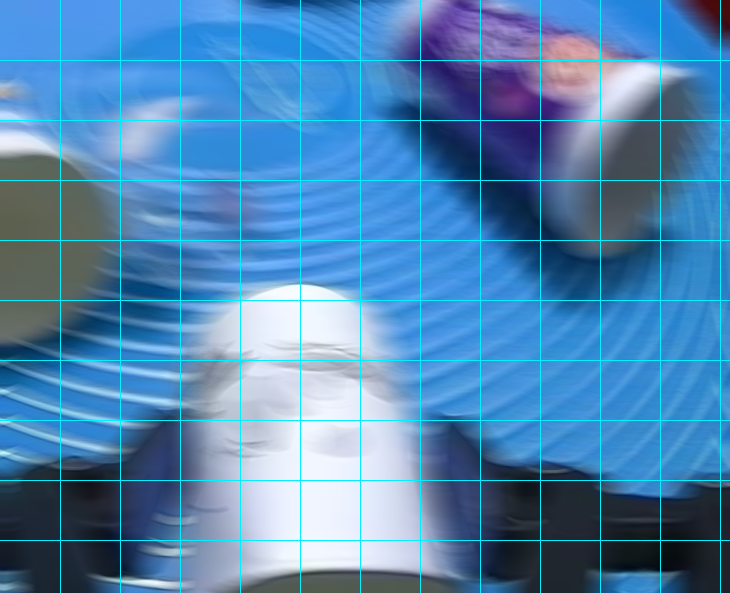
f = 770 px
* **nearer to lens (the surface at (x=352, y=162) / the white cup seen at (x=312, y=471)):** white cup seen at (x=312, y=471)
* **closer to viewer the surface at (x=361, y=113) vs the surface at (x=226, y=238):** surface at (x=226, y=238)
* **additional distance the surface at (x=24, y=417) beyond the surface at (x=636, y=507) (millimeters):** 112
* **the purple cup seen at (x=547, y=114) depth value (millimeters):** 263
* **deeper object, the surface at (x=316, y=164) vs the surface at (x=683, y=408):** surface at (x=316, y=164)
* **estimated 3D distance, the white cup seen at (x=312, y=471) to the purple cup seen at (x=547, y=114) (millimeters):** 187
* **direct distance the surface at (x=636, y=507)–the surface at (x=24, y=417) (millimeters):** 177
